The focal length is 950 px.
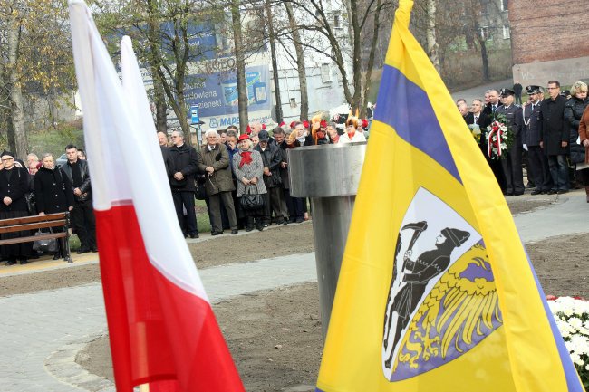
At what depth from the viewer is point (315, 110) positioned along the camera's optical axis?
6431 cm

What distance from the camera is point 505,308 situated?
3.15 metres

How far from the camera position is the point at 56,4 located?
80.3 ft

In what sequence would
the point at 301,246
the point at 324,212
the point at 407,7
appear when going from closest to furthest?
the point at 407,7
the point at 324,212
the point at 301,246

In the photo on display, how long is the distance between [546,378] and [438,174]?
2.53ft

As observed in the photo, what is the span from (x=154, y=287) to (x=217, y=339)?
0.33 metres

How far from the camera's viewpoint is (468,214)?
10.6ft

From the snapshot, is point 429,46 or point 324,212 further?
point 429,46

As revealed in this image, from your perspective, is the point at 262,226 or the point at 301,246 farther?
the point at 262,226

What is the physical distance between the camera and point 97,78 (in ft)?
11.4

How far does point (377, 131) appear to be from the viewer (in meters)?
3.37

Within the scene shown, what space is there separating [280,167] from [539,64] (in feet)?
146

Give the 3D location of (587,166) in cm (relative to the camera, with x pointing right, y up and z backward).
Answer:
(501, 51, -1627)

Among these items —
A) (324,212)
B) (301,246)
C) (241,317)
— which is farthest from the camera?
(301,246)

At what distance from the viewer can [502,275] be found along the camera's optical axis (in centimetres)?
314

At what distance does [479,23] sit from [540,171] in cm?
6258

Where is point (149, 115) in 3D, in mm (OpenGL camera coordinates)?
(-596, 331, -3902)

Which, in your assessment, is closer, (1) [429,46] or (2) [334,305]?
(2) [334,305]

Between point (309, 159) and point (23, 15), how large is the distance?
2014 cm

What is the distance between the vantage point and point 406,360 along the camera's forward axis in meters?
3.34

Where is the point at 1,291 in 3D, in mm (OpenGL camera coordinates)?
(-4365, -1417, -14172)

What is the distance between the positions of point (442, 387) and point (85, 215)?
51.3 feet

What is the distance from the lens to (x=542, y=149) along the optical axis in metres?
19.2
